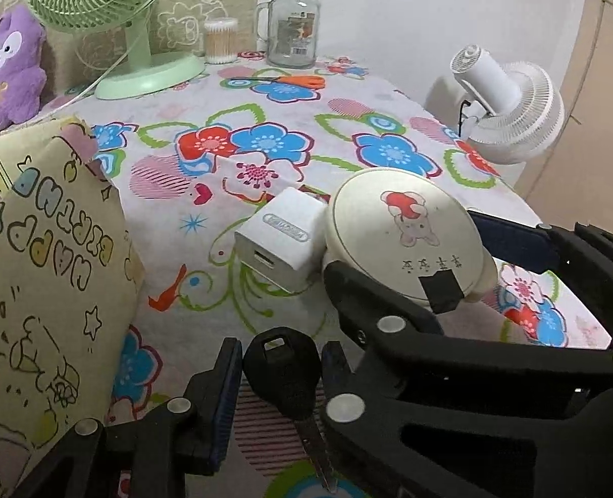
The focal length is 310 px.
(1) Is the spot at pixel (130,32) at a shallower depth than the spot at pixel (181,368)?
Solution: no
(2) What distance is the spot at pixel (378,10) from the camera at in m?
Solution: 0.491 metres
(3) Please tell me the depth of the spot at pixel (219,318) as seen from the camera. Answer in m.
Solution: 0.145 metres
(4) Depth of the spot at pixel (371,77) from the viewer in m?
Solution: 0.427 metres
